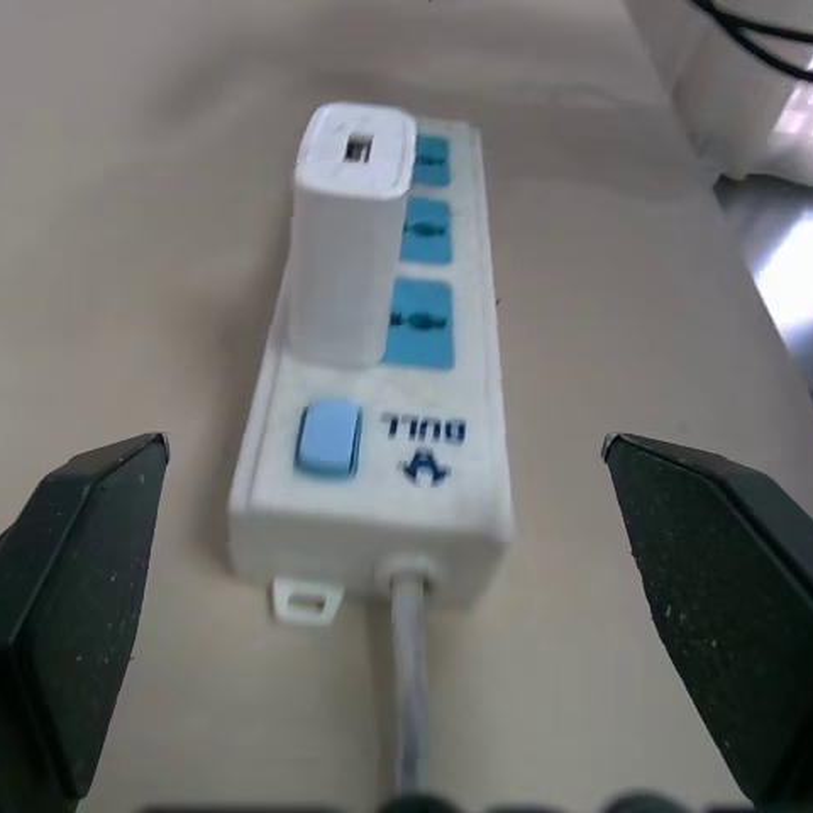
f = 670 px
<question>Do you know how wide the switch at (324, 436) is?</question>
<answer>1.2 cm</answer>
